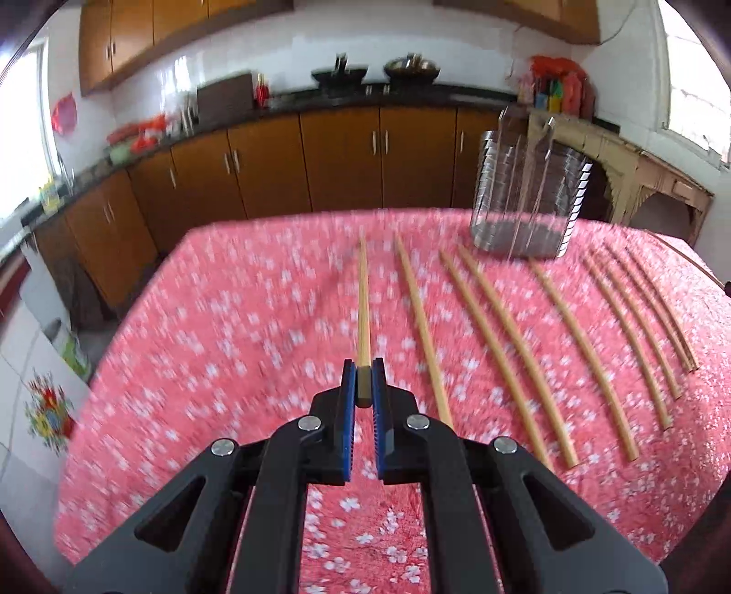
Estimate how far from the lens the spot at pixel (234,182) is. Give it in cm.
124.7 cm.
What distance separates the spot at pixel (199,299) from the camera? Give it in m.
0.266 m.
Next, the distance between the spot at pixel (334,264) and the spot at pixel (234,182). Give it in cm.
126.7 cm.
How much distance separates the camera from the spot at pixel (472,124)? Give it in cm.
108.9 cm.
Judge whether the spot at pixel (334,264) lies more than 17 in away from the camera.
No.
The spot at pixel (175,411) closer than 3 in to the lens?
No.
